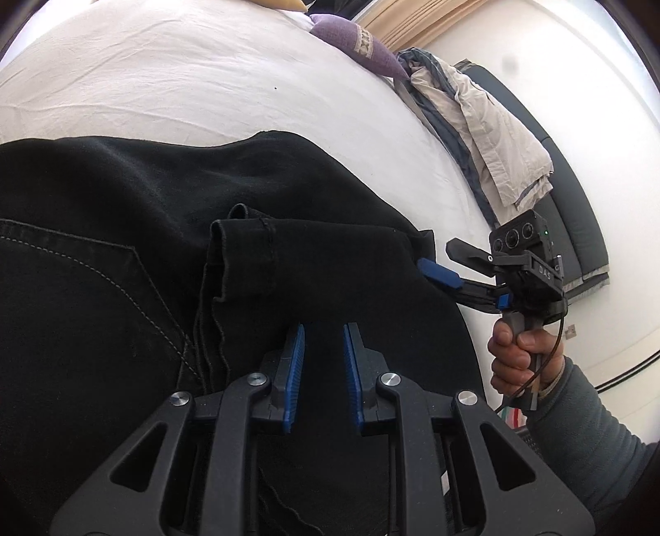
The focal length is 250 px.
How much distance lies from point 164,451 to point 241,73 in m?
0.307

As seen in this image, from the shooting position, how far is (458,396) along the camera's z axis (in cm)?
6.2

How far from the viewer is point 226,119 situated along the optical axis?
0.161 meters

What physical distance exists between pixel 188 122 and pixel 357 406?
0.616 feet

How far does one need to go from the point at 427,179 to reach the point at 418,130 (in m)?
0.350

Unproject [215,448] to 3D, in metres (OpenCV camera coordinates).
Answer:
(-0.025, 0.043, 0.043)

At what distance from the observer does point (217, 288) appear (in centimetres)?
10.5

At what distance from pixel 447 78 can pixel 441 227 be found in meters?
0.846

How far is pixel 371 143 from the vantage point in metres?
0.327

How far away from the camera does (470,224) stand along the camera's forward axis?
553 mm

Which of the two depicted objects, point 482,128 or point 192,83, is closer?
point 192,83

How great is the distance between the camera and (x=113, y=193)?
7.8 cm

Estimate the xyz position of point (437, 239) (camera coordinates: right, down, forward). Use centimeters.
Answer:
(16.3, -3.7, 33.5)

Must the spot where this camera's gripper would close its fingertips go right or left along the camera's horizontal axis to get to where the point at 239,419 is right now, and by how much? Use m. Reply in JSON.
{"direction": "left", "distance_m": 0.022}

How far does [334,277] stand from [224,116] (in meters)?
0.150

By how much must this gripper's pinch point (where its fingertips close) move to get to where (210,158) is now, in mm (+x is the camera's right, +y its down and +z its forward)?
(-70, -101, 5)

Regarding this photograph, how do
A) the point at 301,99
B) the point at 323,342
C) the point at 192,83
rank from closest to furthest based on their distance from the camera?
the point at 323,342 < the point at 192,83 < the point at 301,99

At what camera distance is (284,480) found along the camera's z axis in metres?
0.084

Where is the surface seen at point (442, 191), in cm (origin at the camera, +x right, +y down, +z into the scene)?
(25.9, -16.0, 49.0)

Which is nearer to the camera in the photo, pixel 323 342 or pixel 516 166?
pixel 323 342

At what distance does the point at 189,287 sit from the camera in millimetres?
104

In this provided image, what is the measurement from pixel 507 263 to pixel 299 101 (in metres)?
0.270

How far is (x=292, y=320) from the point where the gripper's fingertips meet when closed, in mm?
20

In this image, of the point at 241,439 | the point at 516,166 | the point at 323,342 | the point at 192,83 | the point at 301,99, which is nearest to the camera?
the point at 241,439

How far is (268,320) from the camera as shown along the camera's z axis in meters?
0.114

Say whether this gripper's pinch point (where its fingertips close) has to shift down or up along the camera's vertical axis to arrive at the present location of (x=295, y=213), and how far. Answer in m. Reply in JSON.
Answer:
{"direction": "up", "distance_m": 0.065}

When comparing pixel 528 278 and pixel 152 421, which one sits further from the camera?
pixel 528 278
